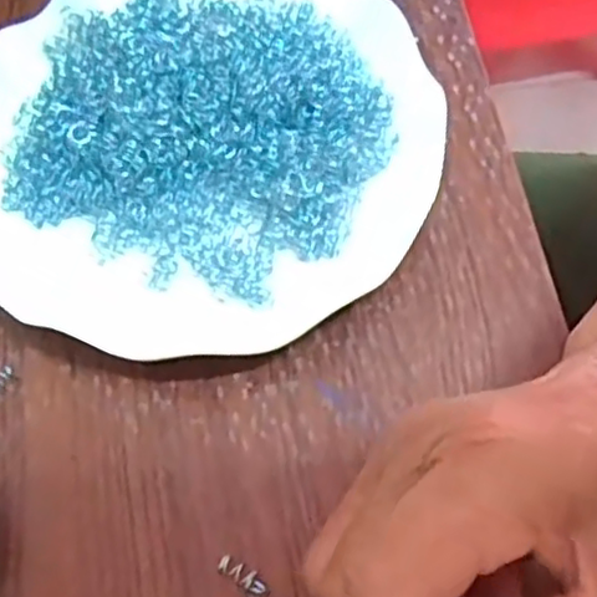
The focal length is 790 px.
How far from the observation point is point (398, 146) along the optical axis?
30.2 centimetres

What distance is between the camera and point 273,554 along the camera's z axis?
258 millimetres

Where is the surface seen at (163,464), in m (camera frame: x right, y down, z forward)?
(-0.047, 0.058, 0.273)

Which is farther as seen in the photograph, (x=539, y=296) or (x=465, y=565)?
(x=539, y=296)

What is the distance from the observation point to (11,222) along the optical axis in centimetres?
29.4

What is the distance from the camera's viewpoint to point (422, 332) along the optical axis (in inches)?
11.60

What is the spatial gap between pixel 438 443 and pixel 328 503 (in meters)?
0.096

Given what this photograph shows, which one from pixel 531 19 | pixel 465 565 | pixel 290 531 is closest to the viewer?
pixel 465 565

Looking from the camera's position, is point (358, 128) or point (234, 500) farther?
point (358, 128)

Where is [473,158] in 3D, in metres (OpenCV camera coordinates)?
(0.071, -0.057, 0.324)

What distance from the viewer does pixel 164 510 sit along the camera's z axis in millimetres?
265

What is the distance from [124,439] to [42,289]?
0.061 metres

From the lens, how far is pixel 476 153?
325mm

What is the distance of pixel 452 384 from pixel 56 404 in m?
0.143

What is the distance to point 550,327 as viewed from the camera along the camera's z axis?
0.293m

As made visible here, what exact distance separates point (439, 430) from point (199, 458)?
0.382ft

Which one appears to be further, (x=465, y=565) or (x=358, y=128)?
(x=358, y=128)

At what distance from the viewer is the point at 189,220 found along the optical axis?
0.299 metres

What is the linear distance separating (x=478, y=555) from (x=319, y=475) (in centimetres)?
10.9

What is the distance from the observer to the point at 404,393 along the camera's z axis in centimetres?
28.5

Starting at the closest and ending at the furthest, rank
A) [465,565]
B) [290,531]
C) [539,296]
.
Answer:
[465,565], [290,531], [539,296]

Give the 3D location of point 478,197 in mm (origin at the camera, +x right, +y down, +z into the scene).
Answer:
(72, -40, 319)

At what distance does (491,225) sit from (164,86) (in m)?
0.138
